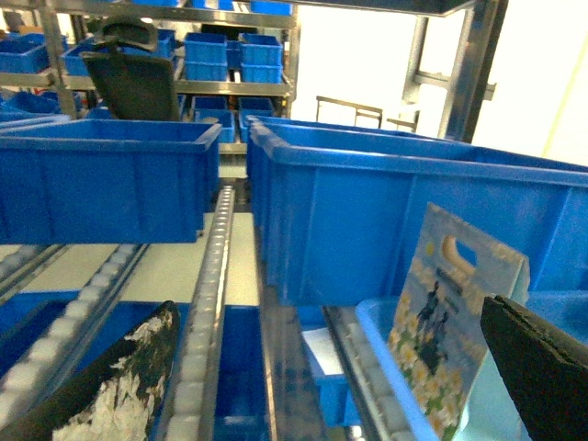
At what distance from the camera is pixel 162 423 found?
29.0cm

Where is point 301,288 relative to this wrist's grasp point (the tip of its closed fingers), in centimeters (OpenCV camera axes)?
(-1.0, 3.9, 28.5)

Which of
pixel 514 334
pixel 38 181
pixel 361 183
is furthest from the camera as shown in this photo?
pixel 38 181

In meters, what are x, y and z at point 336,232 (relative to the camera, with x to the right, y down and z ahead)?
(0.033, 0.004, 0.367)

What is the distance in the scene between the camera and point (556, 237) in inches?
16.85

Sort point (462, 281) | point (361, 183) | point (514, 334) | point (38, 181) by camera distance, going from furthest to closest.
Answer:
1. point (38, 181)
2. point (361, 183)
3. point (462, 281)
4. point (514, 334)

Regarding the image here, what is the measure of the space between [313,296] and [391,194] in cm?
13.3

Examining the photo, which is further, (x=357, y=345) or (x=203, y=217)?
(x=203, y=217)

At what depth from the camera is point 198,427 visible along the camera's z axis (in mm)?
288

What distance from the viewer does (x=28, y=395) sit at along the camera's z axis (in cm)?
31.6

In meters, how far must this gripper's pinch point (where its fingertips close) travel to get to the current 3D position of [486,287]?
0.168

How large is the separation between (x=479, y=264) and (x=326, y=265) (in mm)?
169

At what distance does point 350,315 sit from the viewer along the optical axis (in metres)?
0.412

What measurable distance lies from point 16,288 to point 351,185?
494mm

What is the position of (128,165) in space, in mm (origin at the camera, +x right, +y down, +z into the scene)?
(-261, -95, 553)

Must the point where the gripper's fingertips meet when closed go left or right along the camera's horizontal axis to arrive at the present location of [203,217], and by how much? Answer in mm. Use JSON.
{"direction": "left", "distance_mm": 180}

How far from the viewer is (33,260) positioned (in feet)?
1.834

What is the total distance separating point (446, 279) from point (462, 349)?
50 millimetres

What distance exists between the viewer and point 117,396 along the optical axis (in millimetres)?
71

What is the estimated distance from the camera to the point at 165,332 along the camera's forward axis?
0.298ft

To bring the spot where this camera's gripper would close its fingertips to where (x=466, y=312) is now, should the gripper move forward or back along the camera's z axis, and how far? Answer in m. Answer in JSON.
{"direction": "forward", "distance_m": 0.148}

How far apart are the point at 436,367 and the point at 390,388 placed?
0.045 metres

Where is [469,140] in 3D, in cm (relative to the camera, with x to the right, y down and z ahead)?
(39.4, -21.1, 87.7)

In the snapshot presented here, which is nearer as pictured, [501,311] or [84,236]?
[501,311]

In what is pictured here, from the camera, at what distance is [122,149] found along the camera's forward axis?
0.537 meters

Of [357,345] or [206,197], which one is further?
[206,197]

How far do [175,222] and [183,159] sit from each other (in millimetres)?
107
